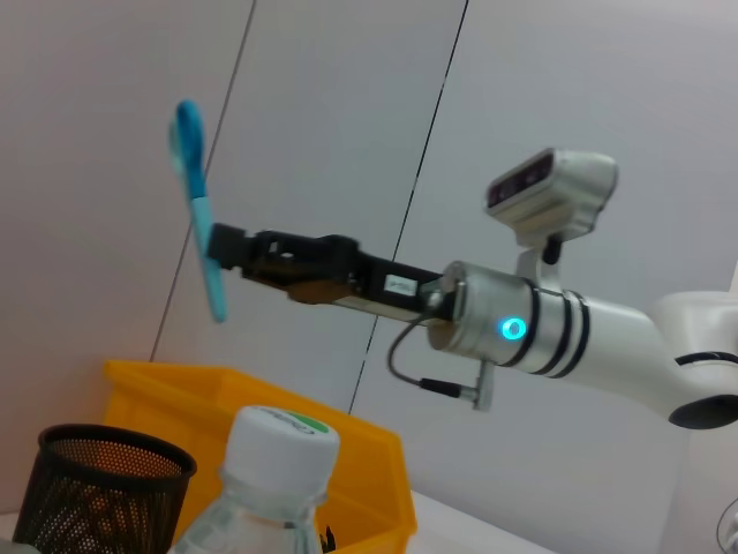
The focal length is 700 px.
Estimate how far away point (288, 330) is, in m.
0.770
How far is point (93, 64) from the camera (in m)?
0.471
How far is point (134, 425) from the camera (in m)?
0.515
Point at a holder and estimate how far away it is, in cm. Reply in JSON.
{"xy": [110, 486], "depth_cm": 33.5}
